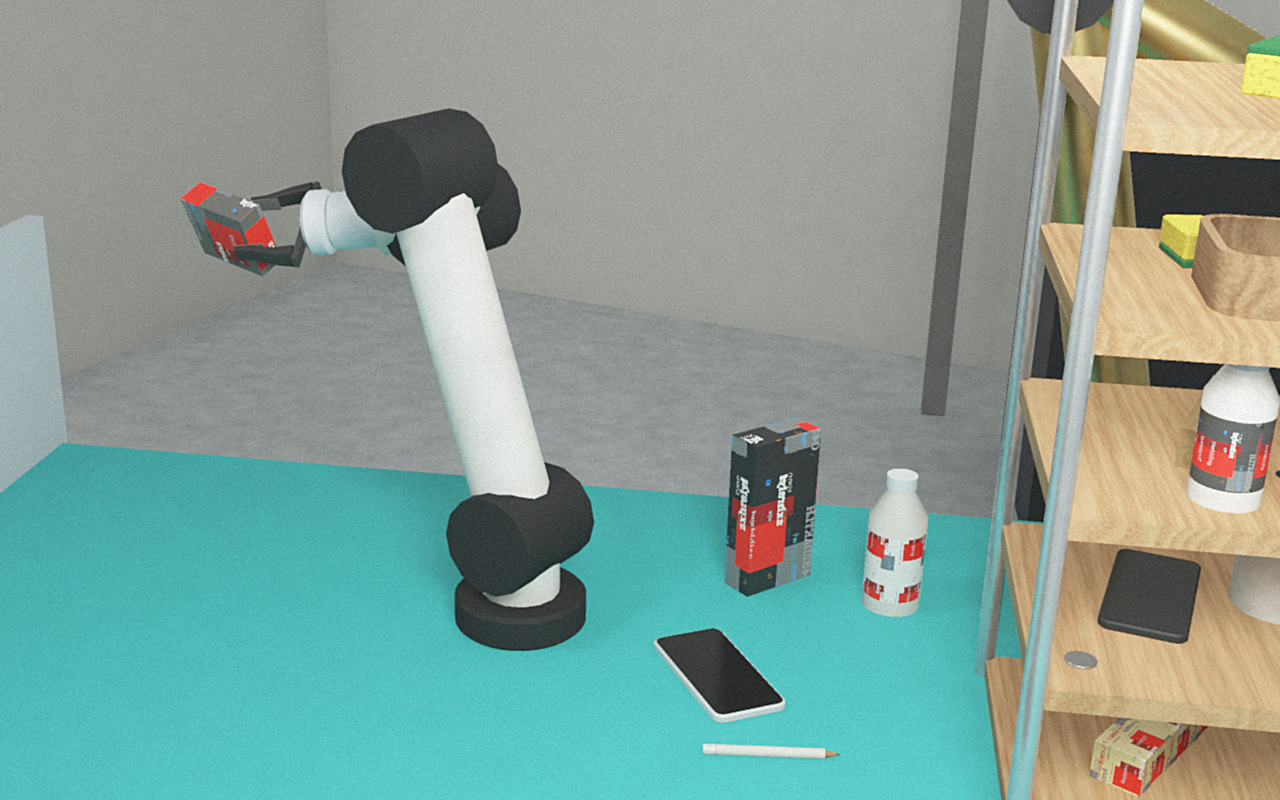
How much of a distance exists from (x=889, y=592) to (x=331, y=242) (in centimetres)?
65.9

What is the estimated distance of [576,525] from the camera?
1504 millimetres

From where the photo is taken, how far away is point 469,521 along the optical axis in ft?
4.83

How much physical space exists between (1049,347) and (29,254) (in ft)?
6.33

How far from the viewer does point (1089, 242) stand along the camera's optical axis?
102.8 centimetres

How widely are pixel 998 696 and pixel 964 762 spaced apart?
92 millimetres

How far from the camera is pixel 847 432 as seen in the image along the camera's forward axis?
12.285 ft

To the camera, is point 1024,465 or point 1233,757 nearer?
point 1233,757

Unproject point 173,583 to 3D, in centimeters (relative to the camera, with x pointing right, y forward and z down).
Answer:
(-47.4, 159.7, 18.7)

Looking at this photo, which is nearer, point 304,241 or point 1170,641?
point 1170,641

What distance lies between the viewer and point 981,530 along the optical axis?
69.70 inches

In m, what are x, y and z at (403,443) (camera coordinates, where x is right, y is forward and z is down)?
(-0.542, 3.601, 0.100)

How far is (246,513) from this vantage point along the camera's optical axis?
175.5 centimetres

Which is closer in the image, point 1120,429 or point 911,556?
point 1120,429

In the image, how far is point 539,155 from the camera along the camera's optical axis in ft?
14.92

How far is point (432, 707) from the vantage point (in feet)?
4.58

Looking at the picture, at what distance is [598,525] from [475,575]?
288 mm

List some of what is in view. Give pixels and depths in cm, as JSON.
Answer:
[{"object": "bottle", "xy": [895, 548], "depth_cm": 155.0}, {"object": "pen", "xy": [767, 751], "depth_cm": 133.4}]
